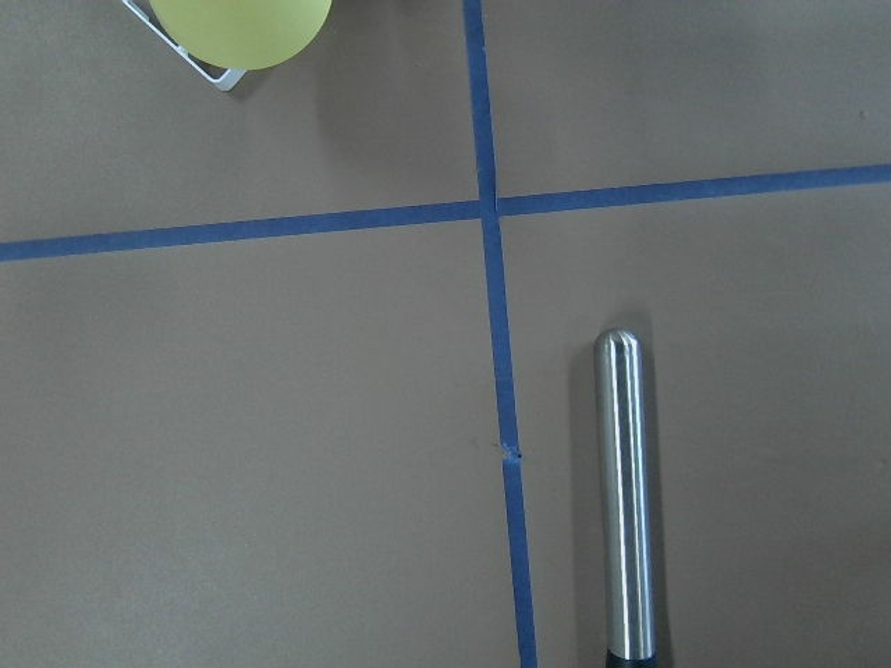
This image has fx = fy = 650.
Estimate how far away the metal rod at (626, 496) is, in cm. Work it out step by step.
Actual size ≈ 2.3 cm
Opposite edges: (603, 498), (646, 496)
Size in the image = sqrt((646 - 603)^2 + (498 - 496)^2) = 43 px
Distance = focal length * actual size / size in the image = 650 * 2.3 / 43 = 34.8 cm
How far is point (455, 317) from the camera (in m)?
0.354
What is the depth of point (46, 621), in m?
0.364
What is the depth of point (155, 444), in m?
0.358
